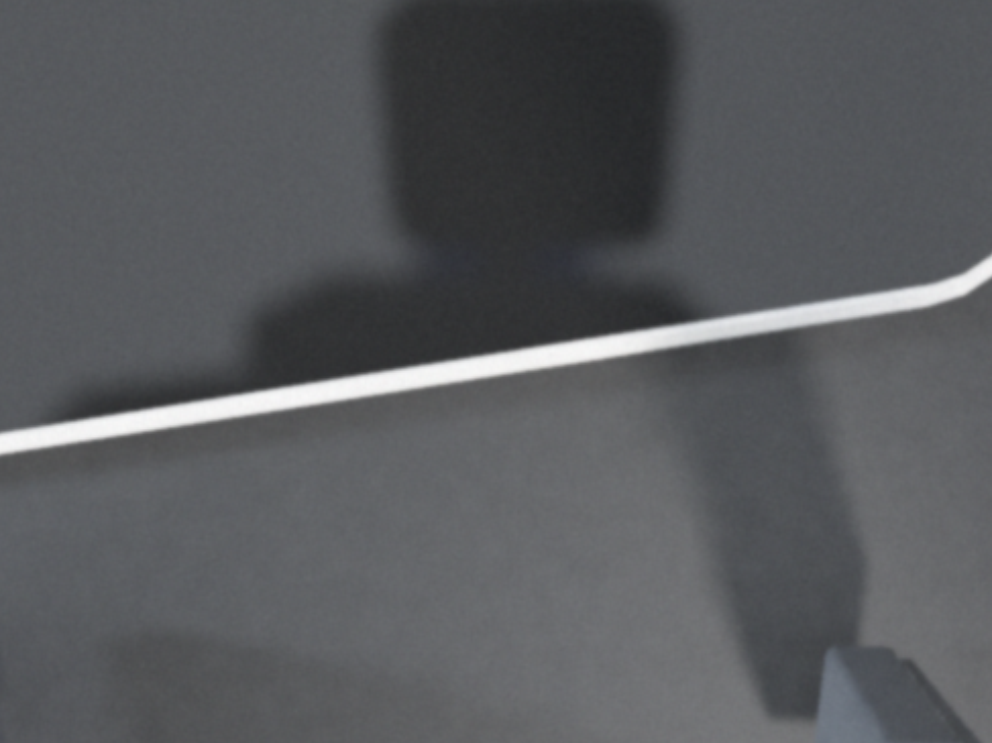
the phone side-to-side offset from the jaws: right 0.2 inches
distance camera to the phone: 3.0 inches
